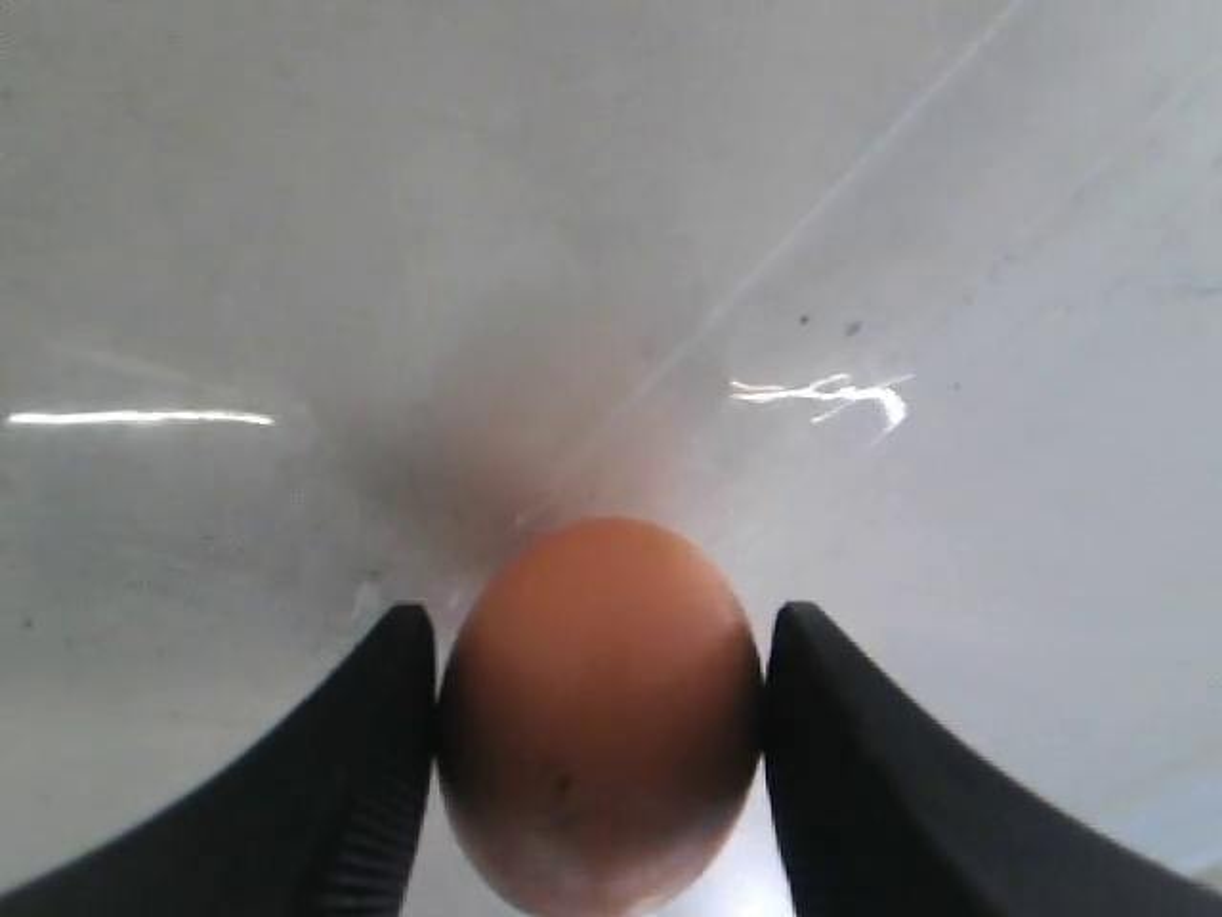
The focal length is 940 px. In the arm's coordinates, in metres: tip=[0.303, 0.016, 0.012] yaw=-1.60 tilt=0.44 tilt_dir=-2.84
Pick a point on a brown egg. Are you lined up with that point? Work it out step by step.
Brown egg: at (600, 692)
Where the gripper would land: (603, 669)
Error right in the image ≈ -0.002 m
Error up in the image ≈ 0.015 m, after correcting for the viewing angle (in raw pixels, the point is below the landing spot)
Image right, in the arm's axes = (cos(yaw), sin(yaw)) = (cos(-1.60), sin(-1.60)) = (-0.029, -1.000)
Image up, in the arm's axes = (-sin(yaw), cos(yaw)) = (1.000, -0.029)
Move = error right × image right + error up × image up = -0.002 × (-0.029, -1.000) + 0.015 × (1.000, -0.029) = (0.015, 0.002) m
Target = tip + move = (0.303, 0.016) + (0.015, 0.002) = (0.318, 0.018) m
Length of the move = √(0.015² + 0.002²) = 0.015 m
Lined up (within 0.02 m)? 0.015 < 0.02, so yes
